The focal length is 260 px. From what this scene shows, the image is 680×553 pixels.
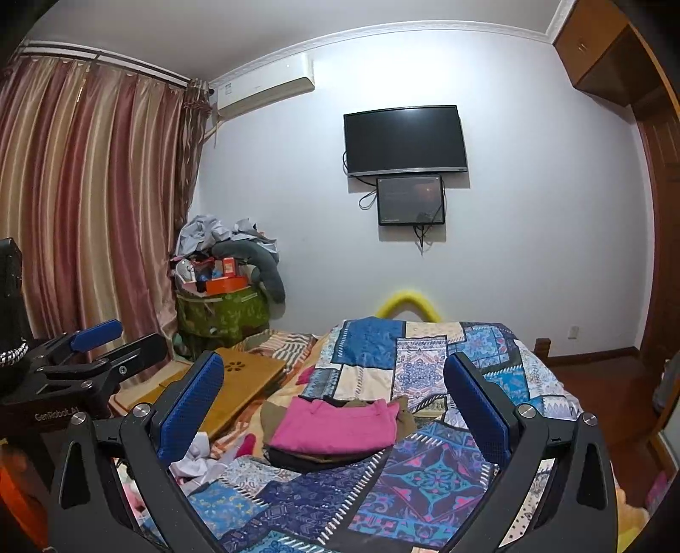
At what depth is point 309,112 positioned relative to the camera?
1.59m

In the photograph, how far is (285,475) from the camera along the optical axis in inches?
16.43

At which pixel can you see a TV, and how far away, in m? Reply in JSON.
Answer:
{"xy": [404, 141], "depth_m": 1.368}

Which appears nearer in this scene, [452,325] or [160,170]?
[452,325]

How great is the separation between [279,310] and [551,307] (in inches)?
77.99

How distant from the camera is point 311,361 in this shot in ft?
2.87

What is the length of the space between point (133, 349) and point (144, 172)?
200.9cm

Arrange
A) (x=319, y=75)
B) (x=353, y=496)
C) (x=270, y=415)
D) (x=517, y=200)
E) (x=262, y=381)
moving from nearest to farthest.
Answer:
1. (x=353, y=496)
2. (x=270, y=415)
3. (x=262, y=381)
4. (x=517, y=200)
5. (x=319, y=75)

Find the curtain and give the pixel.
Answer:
(85, 212)

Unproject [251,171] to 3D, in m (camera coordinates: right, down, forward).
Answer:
(-0.626, -0.860, 1.840)

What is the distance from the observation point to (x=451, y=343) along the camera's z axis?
78.1cm

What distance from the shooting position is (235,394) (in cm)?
71.9

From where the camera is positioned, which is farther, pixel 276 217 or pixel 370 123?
pixel 276 217

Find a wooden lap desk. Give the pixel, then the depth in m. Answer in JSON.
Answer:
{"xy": [239, 383], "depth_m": 0.776}

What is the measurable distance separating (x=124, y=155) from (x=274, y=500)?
2.02m

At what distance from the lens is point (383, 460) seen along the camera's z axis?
36.4 centimetres

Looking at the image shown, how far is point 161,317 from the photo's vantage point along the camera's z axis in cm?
156.2

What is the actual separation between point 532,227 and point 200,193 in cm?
259.1

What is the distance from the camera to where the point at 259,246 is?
5.707 feet

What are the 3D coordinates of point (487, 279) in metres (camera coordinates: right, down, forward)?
(0.957, -0.018, 1.425)
